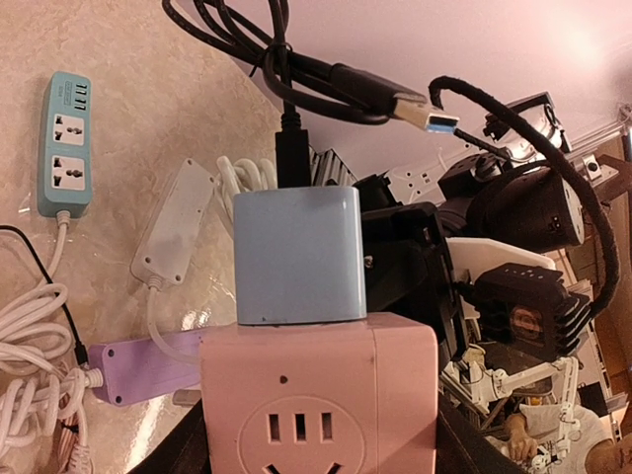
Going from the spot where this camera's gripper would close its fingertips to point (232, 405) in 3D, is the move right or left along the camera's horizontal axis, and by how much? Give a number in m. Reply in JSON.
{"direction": "left", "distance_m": 0.020}

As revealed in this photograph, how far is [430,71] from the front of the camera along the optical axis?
65.0cm

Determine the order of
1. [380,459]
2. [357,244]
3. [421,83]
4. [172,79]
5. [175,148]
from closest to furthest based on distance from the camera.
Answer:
1. [380,459]
2. [357,244]
3. [175,148]
4. [172,79]
5. [421,83]

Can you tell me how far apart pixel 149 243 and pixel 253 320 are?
0.268 meters

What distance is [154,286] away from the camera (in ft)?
1.005

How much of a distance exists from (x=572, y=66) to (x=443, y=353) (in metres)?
0.769

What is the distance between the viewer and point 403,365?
7.5 centimetres

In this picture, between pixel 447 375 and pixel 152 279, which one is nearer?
pixel 152 279

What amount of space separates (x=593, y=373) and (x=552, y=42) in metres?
3.248

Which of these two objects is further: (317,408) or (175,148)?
(175,148)

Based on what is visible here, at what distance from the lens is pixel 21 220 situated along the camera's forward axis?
231 millimetres

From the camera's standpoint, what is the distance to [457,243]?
181 millimetres

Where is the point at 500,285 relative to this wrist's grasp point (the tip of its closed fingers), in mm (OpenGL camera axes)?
(78, 30, -42)

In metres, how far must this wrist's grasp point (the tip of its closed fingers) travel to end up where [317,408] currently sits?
0.026

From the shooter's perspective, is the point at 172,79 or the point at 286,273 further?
the point at 172,79

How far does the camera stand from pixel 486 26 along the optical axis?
0.557 m

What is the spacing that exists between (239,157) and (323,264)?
1.559ft

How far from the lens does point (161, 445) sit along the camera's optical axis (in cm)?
6.5

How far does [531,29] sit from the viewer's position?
53.5 cm

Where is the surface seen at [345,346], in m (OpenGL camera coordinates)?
(0.006, -0.024, -0.075)

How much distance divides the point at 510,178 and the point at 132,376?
1.035 feet

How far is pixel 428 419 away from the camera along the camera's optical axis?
0.073m

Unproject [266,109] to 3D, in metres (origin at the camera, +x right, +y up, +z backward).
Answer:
(-0.100, 0.251, -0.650)

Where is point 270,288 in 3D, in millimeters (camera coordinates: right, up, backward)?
(-12, -13, -89)

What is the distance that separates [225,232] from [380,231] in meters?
0.298

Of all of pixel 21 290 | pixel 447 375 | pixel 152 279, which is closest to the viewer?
pixel 21 290

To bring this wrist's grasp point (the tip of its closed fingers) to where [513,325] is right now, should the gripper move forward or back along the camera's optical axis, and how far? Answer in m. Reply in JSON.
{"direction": "forward", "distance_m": 0.039}
